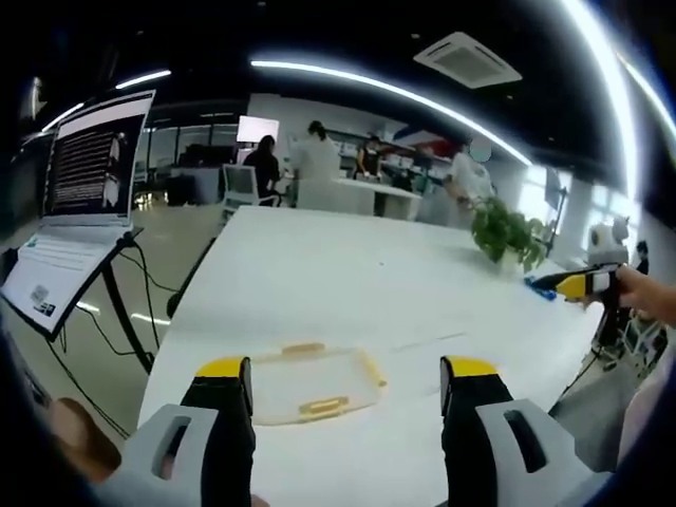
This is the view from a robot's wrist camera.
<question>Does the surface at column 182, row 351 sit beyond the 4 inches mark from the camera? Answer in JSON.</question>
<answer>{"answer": true}</answer>
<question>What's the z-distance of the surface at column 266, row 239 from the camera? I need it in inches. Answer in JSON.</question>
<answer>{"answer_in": 27.4}</answer>
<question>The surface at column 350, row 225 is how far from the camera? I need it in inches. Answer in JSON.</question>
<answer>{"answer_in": 40.2}</answer>
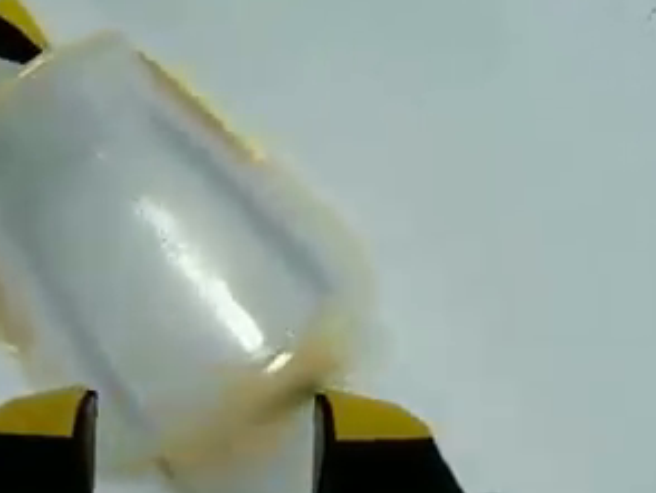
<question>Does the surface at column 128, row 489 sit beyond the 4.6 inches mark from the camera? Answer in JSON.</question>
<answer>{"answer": true}</answer>
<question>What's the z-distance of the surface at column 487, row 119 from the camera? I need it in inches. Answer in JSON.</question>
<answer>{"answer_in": 9.7}</answer>
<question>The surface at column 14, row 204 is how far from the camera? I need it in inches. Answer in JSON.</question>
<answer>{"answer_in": 8.9}</answer>
